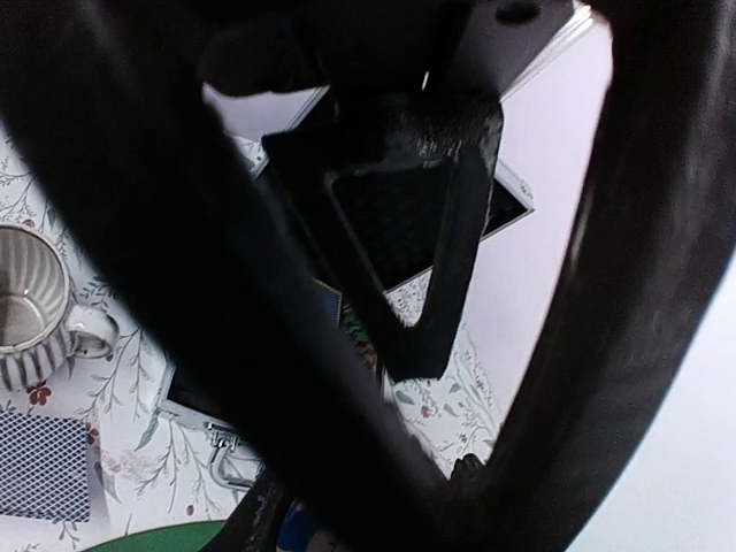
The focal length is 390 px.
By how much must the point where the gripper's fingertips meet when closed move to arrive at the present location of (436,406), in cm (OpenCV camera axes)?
(8.2, 11.4, 37.3)

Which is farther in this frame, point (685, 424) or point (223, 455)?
point (685, 424)

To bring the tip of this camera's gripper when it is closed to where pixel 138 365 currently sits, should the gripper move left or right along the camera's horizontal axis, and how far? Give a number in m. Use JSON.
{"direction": "left", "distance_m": 0.179}

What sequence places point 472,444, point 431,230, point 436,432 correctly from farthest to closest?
point 472,444
point 436,432
point 431,230

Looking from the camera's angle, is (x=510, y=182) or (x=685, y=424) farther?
(x=685, y=424)

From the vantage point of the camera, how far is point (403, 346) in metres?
0.106

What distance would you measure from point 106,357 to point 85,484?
0.334ft

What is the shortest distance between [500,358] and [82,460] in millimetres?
542

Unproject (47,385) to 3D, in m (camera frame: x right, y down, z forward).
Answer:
(-0.224, 0.078, 0.201)

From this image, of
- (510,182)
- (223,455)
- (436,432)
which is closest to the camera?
(223,455)

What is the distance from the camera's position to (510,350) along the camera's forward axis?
55.8 centimetres

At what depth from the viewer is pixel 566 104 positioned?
0.528 metres

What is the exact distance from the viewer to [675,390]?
0.376m

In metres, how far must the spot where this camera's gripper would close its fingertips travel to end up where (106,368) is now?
0.246

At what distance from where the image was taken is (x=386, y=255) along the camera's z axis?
42.1 cm

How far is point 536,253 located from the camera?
0.548 m

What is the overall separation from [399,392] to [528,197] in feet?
0.847

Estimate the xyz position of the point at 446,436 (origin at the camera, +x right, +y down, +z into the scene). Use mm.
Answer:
(95, 200, 446)

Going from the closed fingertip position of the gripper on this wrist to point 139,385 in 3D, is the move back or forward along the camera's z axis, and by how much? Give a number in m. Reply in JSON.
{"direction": "forward", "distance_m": 0.159}

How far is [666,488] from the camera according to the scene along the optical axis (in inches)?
13.82

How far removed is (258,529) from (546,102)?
2.184 feet

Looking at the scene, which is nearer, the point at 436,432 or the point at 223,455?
the point at 223,455

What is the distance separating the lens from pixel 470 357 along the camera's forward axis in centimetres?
58.0

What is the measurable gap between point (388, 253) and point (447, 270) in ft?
1.045

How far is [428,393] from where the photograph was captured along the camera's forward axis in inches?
18.40

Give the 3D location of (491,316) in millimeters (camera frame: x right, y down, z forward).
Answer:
(191, 68, 590)

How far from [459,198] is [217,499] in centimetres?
27.5
